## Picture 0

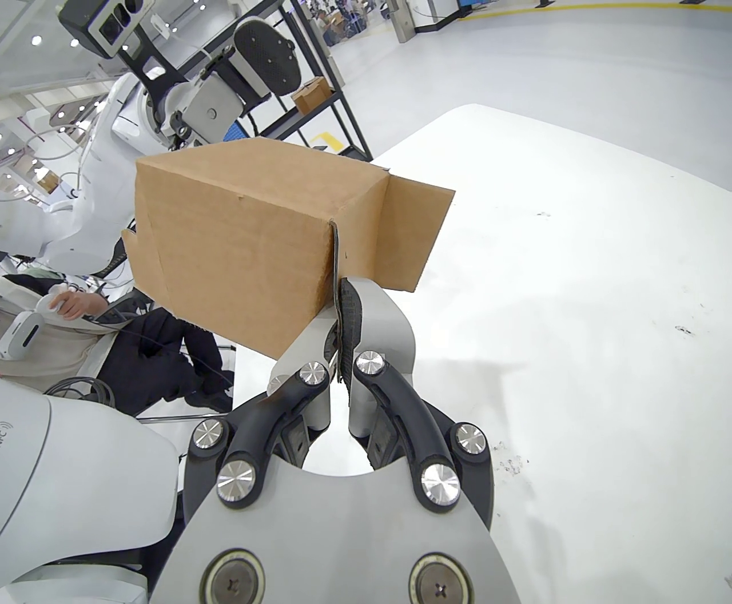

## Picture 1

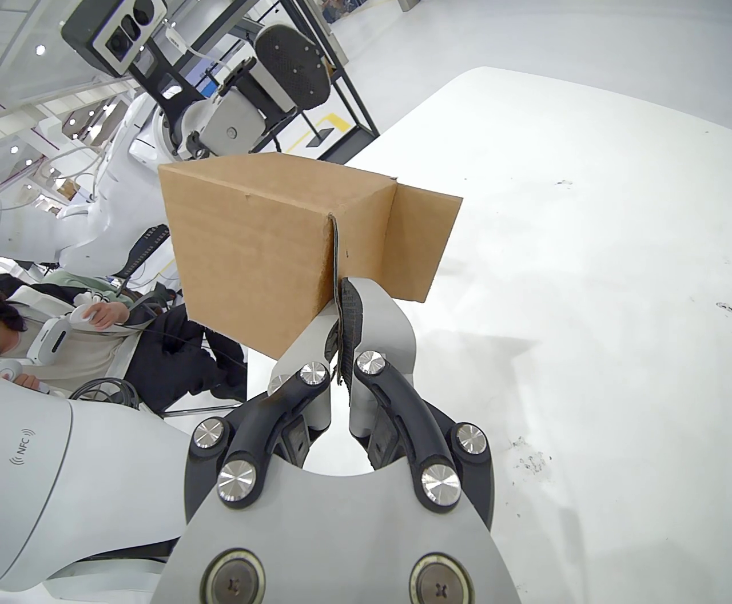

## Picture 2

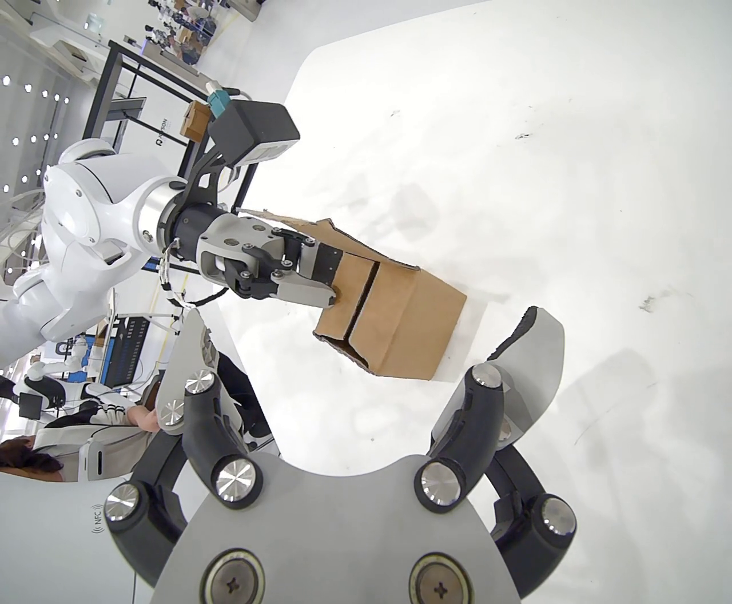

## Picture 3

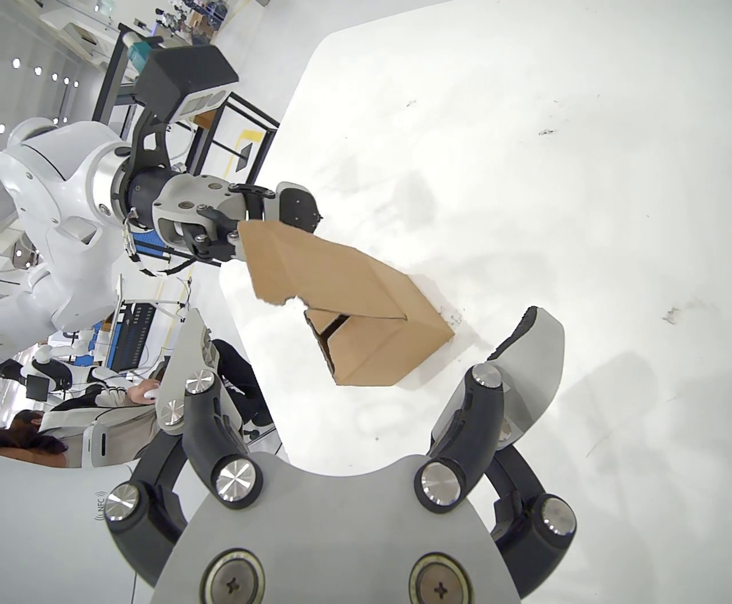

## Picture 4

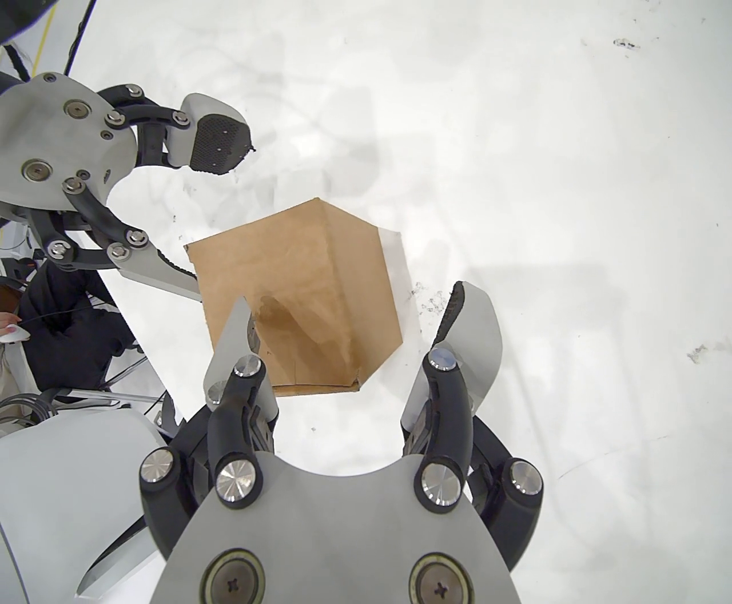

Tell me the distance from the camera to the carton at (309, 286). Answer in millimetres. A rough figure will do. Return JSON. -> {"result_mm": 120}
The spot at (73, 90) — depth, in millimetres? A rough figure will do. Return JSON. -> {"result_mm": 125}
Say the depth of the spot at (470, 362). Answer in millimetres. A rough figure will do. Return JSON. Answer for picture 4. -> {"result_mm": 87}
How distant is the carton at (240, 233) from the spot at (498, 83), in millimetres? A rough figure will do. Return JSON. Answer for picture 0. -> {"result_mm": 2616}
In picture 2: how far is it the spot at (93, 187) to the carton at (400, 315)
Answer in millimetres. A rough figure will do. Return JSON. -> {"result_mm": 279}
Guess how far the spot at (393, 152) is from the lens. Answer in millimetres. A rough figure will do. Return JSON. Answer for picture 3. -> {"result_mm": 336}
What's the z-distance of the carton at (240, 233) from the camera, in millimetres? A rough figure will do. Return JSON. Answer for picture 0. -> {"result_mm": 116}
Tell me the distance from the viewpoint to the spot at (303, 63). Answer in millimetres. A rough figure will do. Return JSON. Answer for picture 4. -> {"result_mm": 198}
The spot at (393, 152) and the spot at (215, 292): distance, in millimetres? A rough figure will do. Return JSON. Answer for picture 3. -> {"result_mm": 2625}
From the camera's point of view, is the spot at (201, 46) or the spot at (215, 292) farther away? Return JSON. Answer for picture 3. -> {"result": "spot at (215, 292)"}
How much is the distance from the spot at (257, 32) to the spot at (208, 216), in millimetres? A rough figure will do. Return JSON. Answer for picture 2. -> {"result_mm": 4273}
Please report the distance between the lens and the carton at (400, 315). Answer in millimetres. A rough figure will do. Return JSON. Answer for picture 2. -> {"result_mm": 189}
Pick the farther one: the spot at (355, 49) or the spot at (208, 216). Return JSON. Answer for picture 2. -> {"result": "spot at (355, 49)"}
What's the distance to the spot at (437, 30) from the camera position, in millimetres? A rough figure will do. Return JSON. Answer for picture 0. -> {"result_mm": 3279}
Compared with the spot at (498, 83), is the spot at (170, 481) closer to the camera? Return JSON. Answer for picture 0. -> {"result": true}
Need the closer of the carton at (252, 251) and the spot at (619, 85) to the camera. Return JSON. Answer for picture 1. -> {"result": "carton at (252, 251)"}
